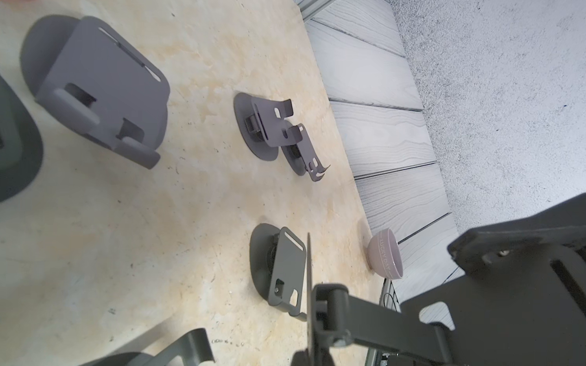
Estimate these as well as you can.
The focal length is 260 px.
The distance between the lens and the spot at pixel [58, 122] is 15.5 centimeters.
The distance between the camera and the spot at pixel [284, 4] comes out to 62.6 centimeters.
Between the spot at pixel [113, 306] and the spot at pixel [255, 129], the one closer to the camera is the spot at pixel [113, 306].
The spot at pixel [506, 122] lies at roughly 59.7 centimeters from the camera.
